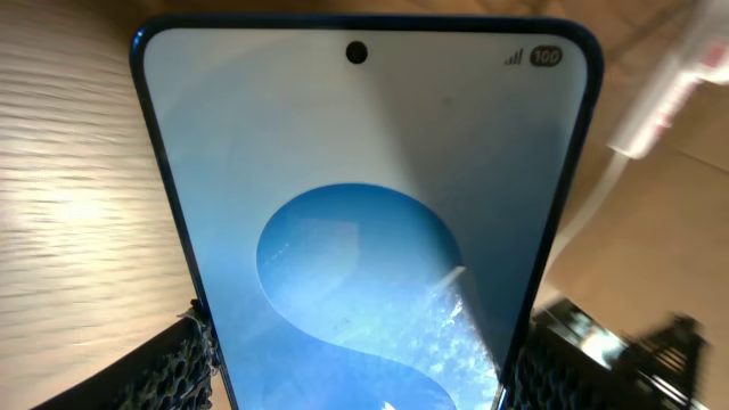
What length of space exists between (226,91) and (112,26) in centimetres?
7.7

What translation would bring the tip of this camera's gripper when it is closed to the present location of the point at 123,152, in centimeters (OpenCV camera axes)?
(-8.6, -5.3, 3.5)

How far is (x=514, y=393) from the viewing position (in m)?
0.09

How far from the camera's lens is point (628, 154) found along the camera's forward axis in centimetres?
43.5

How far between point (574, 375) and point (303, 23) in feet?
0.25

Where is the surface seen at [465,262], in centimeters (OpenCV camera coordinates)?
(2.0, 1.2, 7.5)

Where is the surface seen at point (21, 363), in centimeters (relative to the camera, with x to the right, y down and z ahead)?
(-14.4, 6.6, 15.3)

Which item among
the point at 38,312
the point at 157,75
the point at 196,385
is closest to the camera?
the point at 157,75

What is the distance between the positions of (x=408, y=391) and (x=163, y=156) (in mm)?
76

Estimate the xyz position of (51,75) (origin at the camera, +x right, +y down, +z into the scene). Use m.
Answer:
(-0.092, -0.038, 0.107)

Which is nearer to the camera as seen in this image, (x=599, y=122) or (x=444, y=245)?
(x=444, y=245)

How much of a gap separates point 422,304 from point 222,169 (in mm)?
49

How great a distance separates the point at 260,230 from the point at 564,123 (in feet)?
0.19

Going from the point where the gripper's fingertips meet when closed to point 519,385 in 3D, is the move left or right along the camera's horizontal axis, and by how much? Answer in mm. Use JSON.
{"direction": "right", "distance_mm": 37}

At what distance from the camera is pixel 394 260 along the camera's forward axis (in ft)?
0.25

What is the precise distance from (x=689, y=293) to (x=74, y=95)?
39.94 inches

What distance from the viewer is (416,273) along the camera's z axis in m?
0.08

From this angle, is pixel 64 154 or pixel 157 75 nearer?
pixel 157 75

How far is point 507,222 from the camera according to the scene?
70 mm

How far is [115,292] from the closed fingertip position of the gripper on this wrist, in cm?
12.6

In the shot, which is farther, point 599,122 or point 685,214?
point 685,214

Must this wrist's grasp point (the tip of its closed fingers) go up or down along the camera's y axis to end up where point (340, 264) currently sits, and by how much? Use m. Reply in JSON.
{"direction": "up", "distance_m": 0.022}

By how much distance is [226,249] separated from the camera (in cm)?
7.7

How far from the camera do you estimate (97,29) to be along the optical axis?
107 millimetres

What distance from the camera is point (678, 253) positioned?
0.76 meters

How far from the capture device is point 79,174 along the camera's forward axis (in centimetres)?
12.6

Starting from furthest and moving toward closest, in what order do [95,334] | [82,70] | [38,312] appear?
[95,334] → [38,312] → [82,70]
